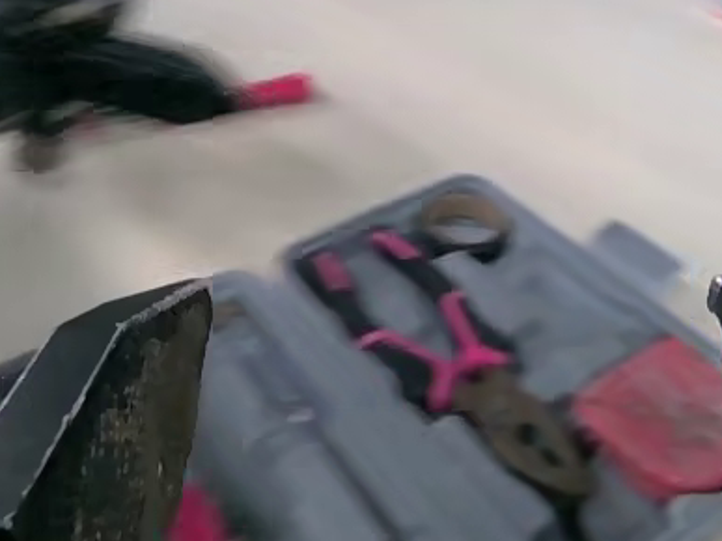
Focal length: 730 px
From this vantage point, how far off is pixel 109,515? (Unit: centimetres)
Roughly 6.8 cm.
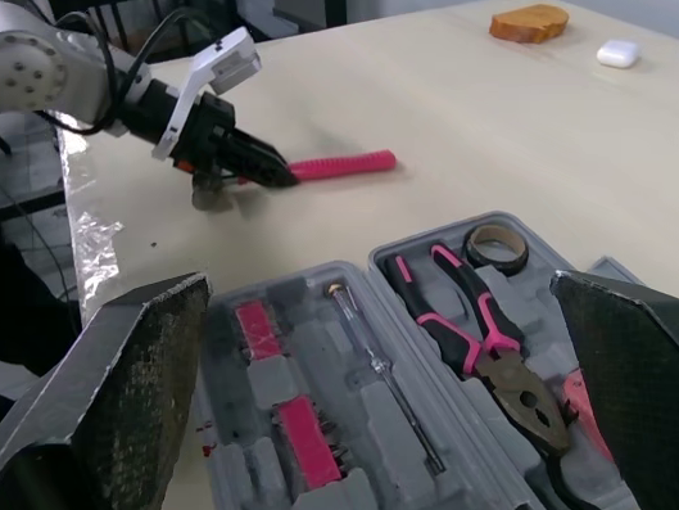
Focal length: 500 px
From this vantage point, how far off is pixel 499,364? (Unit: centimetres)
Roughly 27.0 cm.
